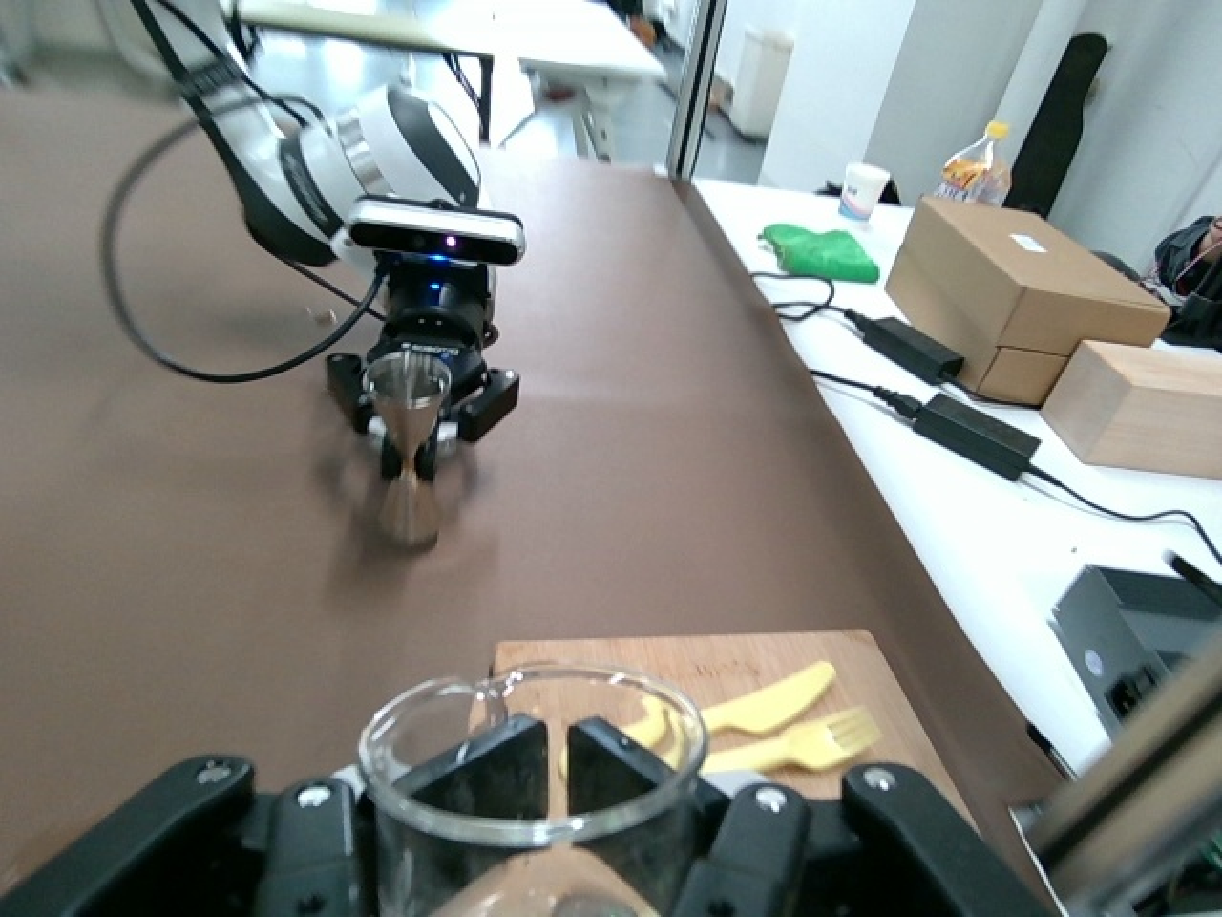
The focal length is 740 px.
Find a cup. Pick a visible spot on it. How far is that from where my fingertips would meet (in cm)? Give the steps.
Where the fingertips would meet: at (567, 731), depth ≈ 16.4 cm
Cup: at (867, 180), depth ≈ 118.9 cm
Forward = object depth − fingertip depth = 118.9 − 16.4 = 102.5 cm
Right of the fingertips ≈ 41.7 cm
Down from the fingertips ≈ -51.4 cm
Straight-line distance = √(forward² + right² + down²) = √(102.5² + 41.7² + (-51.4)²) = 122.0 cm
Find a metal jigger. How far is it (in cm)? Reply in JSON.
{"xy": [409, 381], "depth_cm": 43.5}
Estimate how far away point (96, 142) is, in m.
0.988
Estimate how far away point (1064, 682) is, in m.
0.488
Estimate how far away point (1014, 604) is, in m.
0.544
